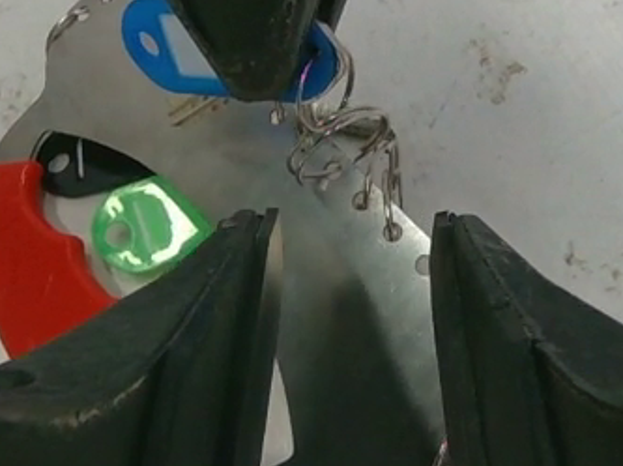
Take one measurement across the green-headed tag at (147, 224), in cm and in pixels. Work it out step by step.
Real span ≈ 2.5 cm
Opposite edges: (100, 258), (184, 198)
Span in the image = sqrt((184 - 100)^2 + (258 - 198)^2) = 103 px
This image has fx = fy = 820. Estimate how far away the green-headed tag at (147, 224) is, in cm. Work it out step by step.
Depth = focal length * real span / span in the image = 820 * 2.5 / 103 = 19.9 cm
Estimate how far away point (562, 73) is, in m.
0.226
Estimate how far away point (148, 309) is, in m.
0.097
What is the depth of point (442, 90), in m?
0.224
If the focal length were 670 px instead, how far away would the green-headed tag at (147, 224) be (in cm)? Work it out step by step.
Depth = focal length * real span / span in the image = 670 * 2.5 / 103 = 16.3 cm
